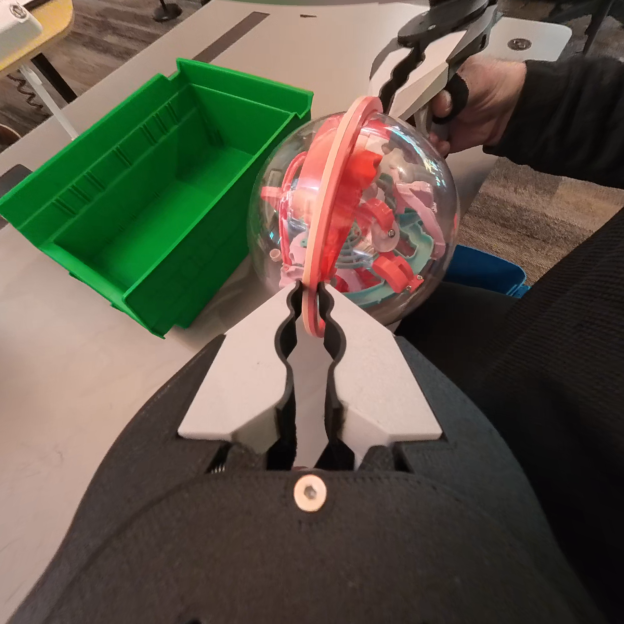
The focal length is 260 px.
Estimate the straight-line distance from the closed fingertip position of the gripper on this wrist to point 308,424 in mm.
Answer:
156

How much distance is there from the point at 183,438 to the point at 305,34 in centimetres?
74.3

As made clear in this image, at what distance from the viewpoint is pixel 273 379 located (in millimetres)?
78

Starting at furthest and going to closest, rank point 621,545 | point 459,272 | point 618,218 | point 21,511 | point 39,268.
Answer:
point 459,272
point 39,268
point 21,511
point 618,218
point 621,545

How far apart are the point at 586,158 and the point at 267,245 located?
0.363 m

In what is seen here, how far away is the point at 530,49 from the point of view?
0.423 m

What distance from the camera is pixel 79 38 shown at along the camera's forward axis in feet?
7.459

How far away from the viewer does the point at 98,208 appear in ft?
1.093

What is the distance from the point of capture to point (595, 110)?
254 mm

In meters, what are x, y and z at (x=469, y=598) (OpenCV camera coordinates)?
(0.023, 0.041, 0.038)

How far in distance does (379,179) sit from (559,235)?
1352mm

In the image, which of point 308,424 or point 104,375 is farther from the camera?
point 104,375

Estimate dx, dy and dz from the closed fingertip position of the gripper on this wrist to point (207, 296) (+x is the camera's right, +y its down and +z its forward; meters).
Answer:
(-0.120, -0.003, 0.149)

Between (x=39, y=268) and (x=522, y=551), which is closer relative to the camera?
(x=522, y=551)

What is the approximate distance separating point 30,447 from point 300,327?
304 millimetres

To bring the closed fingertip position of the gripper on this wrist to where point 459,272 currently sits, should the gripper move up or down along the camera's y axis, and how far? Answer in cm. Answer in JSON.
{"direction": "up", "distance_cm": 11.6}

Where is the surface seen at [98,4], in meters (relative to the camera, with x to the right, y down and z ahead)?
(-2.053, -2.965, 2.523)

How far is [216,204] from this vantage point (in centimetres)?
23.5

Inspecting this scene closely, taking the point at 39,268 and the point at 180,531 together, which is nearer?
the point at 180,531

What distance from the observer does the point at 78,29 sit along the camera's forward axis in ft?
7.697

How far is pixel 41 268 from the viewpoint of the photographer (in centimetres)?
36.2

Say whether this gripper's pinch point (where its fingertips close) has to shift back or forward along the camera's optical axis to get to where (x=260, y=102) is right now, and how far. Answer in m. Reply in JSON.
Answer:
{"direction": "forward", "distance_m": 0.168}

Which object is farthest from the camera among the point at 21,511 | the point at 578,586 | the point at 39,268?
the point at 39,268

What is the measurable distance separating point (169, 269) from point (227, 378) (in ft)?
0.613

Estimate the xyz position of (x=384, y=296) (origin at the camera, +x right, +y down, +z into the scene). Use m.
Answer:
(0.043, -0.009, 0.154)

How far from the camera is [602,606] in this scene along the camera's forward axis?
0.458 feet

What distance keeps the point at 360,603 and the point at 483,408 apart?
0.727 ft
